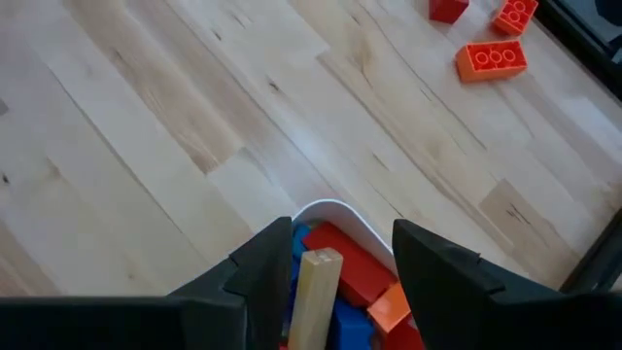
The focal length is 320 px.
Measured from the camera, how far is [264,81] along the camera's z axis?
0.303 meters

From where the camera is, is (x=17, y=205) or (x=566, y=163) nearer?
(x=17, y=205)

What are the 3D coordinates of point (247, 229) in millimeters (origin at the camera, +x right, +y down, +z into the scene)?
(-58, 45, 269)

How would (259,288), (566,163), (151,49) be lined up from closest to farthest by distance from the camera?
1. (259,288)
2. (151,49)
3. (566,163)

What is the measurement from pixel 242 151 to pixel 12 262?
7.59 inches

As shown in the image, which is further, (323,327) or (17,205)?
(17,205)

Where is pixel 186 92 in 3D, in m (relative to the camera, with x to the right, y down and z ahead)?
(-0.119, -0.077, 0.289)

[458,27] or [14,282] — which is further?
[458,27]

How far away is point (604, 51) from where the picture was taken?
1.144ft

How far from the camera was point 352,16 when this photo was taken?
0.335 meters

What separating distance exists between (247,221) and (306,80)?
146 mm

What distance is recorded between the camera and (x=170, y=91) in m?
0.288

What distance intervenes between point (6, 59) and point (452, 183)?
1.365ft

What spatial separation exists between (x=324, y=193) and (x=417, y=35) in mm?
204

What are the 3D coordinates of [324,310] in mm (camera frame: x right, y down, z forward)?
(5, 87, 205)

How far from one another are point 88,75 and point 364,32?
267 mm

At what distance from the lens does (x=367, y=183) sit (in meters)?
0.294

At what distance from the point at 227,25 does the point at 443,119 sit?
235 millimetres

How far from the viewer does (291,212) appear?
278mm

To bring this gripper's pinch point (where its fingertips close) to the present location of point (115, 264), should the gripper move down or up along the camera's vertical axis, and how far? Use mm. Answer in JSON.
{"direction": "down", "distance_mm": 51}

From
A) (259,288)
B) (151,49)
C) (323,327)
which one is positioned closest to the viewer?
(259,288)

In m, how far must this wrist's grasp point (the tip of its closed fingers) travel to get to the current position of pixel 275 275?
0.037

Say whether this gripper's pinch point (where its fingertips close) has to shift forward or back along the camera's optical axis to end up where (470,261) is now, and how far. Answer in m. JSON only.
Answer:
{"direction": "back", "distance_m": 0.036}

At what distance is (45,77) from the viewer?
0.901 feet

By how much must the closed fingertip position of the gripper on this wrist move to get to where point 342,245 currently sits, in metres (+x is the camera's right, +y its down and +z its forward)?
(0.008, 0.030, 0.116)

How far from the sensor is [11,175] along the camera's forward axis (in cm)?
25.3

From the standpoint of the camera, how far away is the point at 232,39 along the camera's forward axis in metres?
0.309
